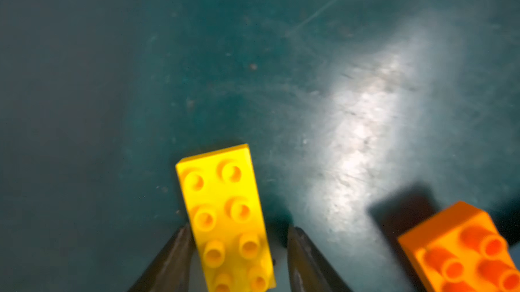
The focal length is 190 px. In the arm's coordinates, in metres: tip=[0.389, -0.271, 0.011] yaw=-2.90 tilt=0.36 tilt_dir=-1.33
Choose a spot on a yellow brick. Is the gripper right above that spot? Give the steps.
Yellow brick: pixel (225, 222)
Where the gripper would land: (241, 240)
Offset right in the image ≈ -0.008 m
Offset up in the image ≈ 0.015 m
Image right, in the arm's axes = (cos(yaw), sin(yaw)) = (cos(-2.90), sin(-2.90)) = (-0.971, -0.239)
Image up, in the arm's axes = (-sin(yaw), cos(yaw)) = (0.239, -0.971)
Move = offset right × image right + offset up × image up = -0.008 × (-0.971, -0.239) + 0.015 × (0.239, -0.971) = (0.011, -0.013) m
Target = tip + move = (0.389, -0.271) + (0.011, -0.013) = (0.400, -0.284) m
Length of the move = √(0.011² + (-0.013)²) = 0.017 m
Lined up (within 0.02 m)? 0.017 < 0.02, so yes
